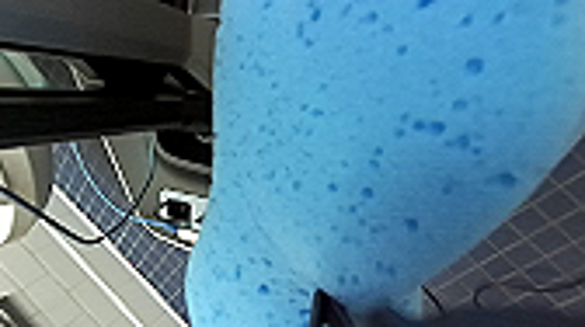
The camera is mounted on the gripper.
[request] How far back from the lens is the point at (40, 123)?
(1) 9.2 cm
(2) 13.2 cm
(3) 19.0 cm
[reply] (2)
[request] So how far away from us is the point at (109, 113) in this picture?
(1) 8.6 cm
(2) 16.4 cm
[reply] (2)
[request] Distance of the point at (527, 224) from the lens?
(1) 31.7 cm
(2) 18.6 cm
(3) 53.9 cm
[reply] (3)
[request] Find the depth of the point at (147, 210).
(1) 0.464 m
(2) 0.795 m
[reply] (1)
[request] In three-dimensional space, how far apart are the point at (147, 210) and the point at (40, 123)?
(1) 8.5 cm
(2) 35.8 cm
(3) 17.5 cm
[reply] (2)
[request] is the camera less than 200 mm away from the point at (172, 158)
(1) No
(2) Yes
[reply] (1)
